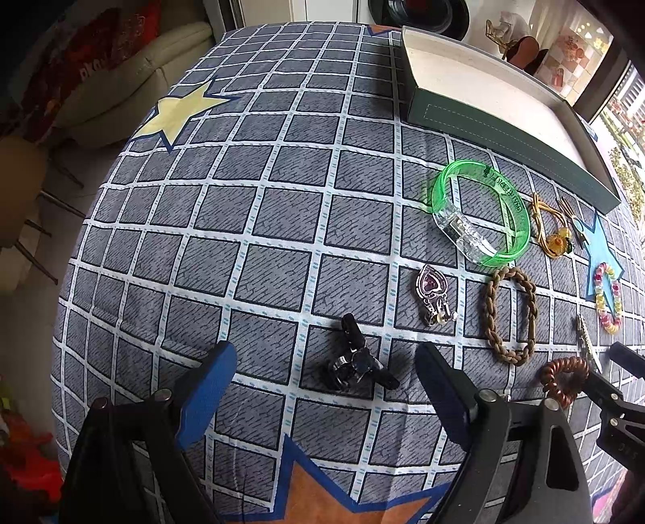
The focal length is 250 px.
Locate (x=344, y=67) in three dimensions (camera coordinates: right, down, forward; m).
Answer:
(0.021, -0.223, 0.196)

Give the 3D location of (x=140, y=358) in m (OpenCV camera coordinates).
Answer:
(-0.117, 0.053, 0.119)

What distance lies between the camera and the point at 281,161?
0.15 m

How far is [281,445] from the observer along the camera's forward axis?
107mm

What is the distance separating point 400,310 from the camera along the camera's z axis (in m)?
0.13

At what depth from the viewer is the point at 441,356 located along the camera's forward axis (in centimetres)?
9.2

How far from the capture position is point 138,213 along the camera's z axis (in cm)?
14.9

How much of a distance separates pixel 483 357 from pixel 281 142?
0.636 ft

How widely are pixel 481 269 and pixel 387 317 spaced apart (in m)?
0.07

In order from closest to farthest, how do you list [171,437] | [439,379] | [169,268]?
[171,437] → [439,379] → [169,268]

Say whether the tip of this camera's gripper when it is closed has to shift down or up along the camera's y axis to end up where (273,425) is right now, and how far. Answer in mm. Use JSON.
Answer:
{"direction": "down", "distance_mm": 43}

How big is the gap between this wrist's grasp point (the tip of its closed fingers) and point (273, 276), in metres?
0.04

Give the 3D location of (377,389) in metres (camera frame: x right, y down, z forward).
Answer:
(0.027, 0.058, 0.115)

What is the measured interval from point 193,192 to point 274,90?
129 mm

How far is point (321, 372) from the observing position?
118 millimetres

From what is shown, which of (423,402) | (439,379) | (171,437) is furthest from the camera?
(423,402)

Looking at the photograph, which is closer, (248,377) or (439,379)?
(439,379)

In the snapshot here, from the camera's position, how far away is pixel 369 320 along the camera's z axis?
0.410 ft

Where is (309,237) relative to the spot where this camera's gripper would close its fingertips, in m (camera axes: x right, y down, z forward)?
(-0.009, -0.056, 0.008)

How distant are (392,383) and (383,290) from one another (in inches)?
1.91

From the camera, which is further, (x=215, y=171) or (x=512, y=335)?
(x=215, y=171)

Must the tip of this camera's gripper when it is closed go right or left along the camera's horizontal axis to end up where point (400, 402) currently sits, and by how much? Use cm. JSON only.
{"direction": "right", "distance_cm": 3.9}

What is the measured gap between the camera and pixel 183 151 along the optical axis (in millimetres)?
165

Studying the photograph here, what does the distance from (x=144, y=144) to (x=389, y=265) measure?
0.25 metres

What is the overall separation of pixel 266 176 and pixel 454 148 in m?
0.14

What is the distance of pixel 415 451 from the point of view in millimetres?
104

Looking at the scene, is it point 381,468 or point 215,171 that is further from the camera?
point 215,171
